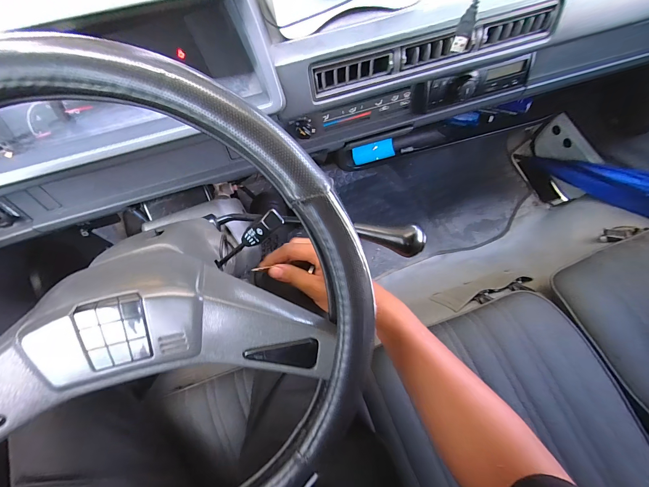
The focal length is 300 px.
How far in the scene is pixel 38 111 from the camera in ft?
1.116

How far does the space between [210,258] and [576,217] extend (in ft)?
3.465

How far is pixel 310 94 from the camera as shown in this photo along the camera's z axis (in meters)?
0.347

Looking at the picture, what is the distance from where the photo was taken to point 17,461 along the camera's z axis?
360mm

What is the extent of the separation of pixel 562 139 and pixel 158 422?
1362 millimetres

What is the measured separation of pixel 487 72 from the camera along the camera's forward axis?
0.452 meters

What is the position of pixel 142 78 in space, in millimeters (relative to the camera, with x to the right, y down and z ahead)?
(-112, -101, 182)

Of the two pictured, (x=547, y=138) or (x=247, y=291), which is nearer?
(x=247, y=291)

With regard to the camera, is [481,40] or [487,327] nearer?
[481,40]

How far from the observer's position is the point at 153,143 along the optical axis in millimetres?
320

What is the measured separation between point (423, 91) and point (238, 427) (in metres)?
0.597

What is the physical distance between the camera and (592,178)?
3.020 feet

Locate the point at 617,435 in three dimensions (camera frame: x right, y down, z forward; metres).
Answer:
(0.429, 0.281, 0.433)

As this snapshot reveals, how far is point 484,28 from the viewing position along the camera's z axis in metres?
0.360

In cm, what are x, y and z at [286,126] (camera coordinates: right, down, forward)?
(-5.4, -16.6, 41.9)

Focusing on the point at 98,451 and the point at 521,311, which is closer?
the point at 98,451

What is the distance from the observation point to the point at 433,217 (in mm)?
991

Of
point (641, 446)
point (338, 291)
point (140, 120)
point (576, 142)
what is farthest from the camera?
point (576, 142)

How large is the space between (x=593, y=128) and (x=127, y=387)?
1.347 metres

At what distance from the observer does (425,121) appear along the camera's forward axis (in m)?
0.476

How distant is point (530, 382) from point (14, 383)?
0.610m

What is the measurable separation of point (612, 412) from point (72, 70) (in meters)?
0.735

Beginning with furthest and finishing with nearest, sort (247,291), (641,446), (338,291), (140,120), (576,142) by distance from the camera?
(576,142) > (641,446) > (140,120) > (247,291) > (338,291)
